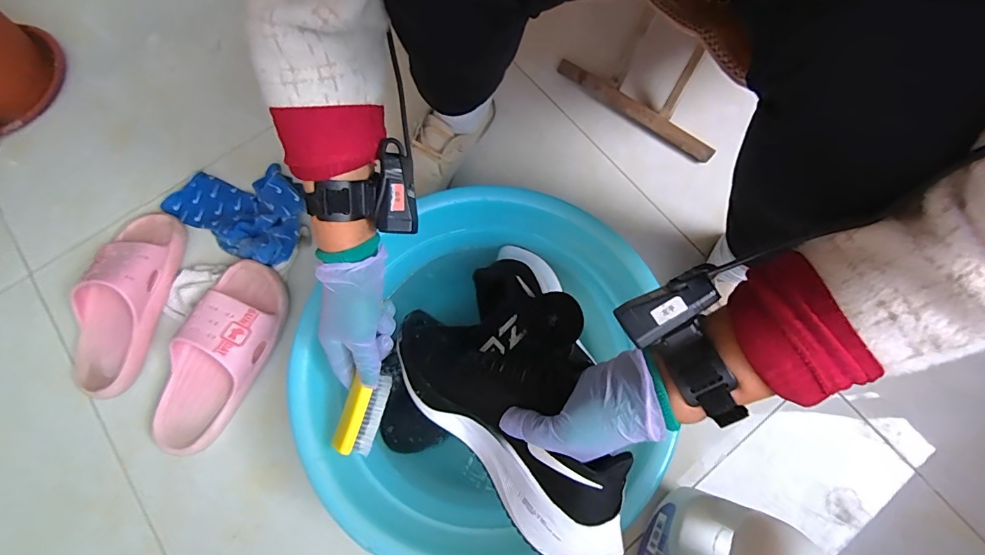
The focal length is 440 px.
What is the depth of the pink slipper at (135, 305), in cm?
60.7
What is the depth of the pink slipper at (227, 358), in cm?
57.3
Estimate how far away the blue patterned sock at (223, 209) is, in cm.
64.9
